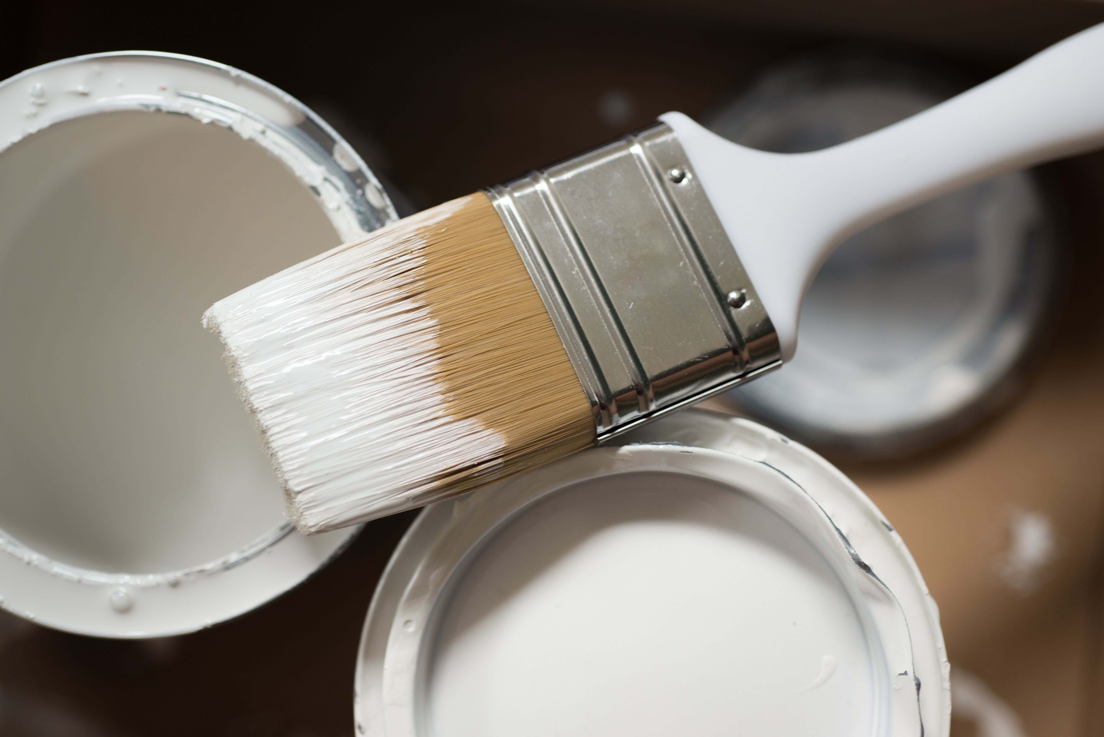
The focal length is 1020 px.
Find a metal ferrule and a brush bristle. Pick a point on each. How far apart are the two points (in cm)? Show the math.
Metal ferrule: pixel (639, 278), depth ≈ 19.0 cm
Brush bristle: pixel (402, 370), depth ≈ 18.3 cm
Difference in the image plane ≈ 4.6 cm
Depth difference = 19.0 - 18.3 = 0.7 cm
Total distance = √(difference in the image plane² + depth difference²) = √(4.6² + 0.7²) = 4.7 cm
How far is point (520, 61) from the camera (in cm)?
27.7
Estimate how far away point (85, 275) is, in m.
0.234
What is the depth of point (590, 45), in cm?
27.8
